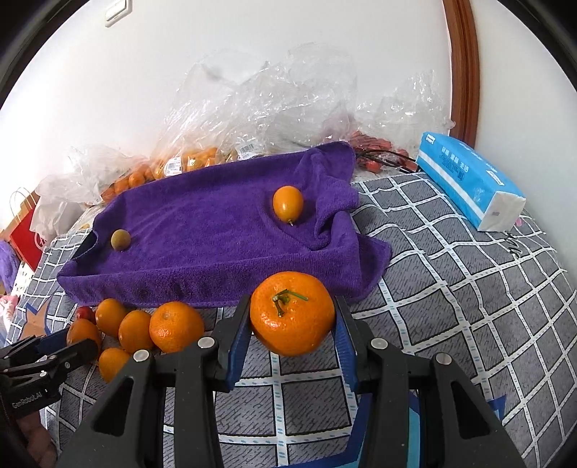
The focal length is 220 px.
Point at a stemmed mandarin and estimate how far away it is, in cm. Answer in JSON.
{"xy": [292, 313], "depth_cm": 9.1}
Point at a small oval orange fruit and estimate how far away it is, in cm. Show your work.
Position in the image: (287, 203)
Opposite edges: (272, 204), (303, 204)
Size in the image = 303 − 272 = 31 px
True size ≈ 3.1 cm
Depth = focal length × true size ÷ size in the image = 220 × 3.1 ÷ 31 = 22.0 cm
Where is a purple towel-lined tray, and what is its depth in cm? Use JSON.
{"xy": [202, 223], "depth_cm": 24.2}
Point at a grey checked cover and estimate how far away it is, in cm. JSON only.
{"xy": [451, 274], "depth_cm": 14.7}
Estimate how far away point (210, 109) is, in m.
0.341
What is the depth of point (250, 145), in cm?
33.4
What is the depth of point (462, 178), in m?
0.189
